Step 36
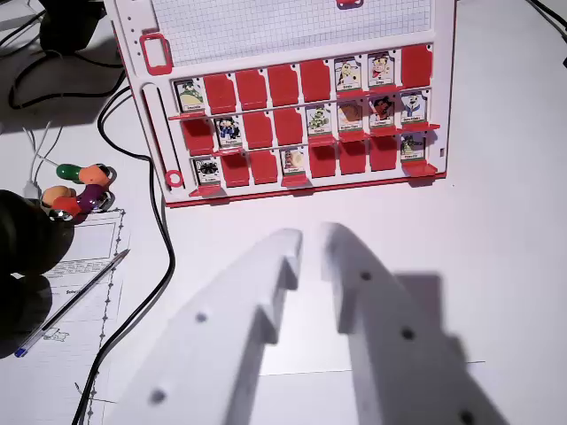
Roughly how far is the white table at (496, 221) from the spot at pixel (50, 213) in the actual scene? Around 471 millimeters, point to point.
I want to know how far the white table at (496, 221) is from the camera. Roughly 306 millimeters.
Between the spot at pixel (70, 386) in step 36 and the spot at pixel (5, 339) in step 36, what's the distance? About 94 millimeters, straight-line.
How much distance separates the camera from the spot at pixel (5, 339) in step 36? Around 310 millimeters.
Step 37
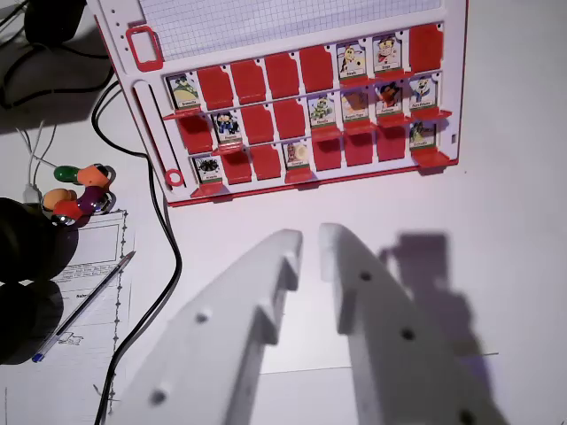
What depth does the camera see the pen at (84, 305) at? Maybe 321 millimeters.
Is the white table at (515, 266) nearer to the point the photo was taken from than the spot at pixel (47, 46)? Yes
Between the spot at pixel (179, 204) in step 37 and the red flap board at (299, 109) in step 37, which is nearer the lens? Going with the red flap board at (299, 109) in step 37.
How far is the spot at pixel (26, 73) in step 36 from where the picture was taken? Its depth is about 475 millimeters.
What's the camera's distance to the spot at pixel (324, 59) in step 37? 270 millimeters from the camera.
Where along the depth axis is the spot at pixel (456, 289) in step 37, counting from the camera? Somewhere near 278 millimeters.
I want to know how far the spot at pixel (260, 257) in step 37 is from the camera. That's 83 millimeters.
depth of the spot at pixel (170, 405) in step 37 The camera is 47 millimeters from the spot at pixel (170, 405) in step 37.
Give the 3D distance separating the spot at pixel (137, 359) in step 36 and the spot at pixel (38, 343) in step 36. The distance is about 110 millimeters.
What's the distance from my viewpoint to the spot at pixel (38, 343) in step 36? Depth: 306 millimeters.
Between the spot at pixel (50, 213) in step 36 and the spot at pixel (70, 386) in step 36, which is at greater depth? The spot at pixel (50, 213) in step 36 is deeper.
